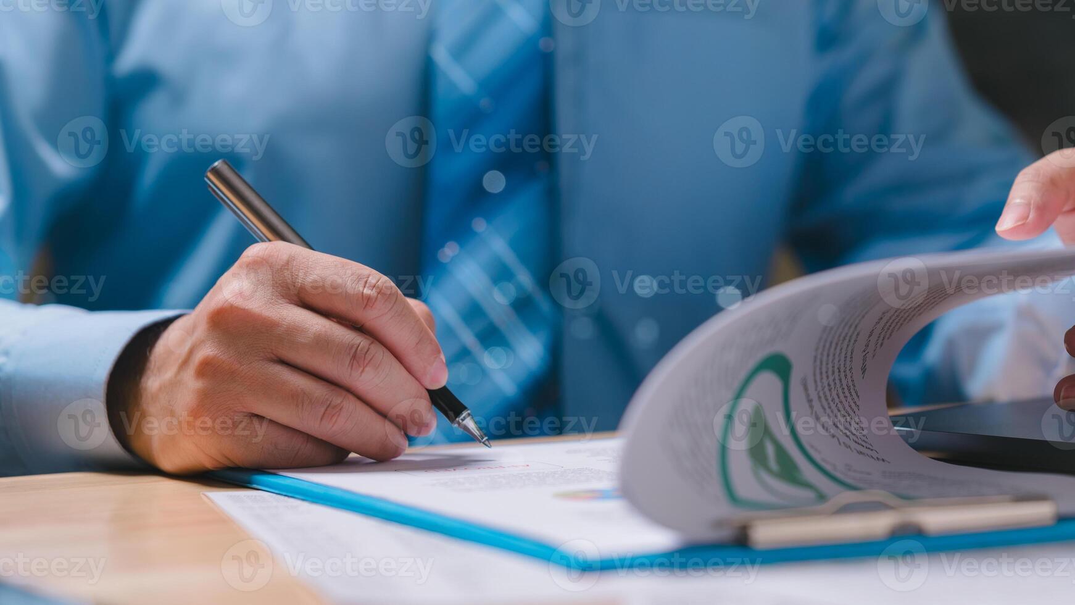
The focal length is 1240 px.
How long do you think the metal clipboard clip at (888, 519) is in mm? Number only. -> 110
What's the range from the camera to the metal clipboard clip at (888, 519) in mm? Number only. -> 405
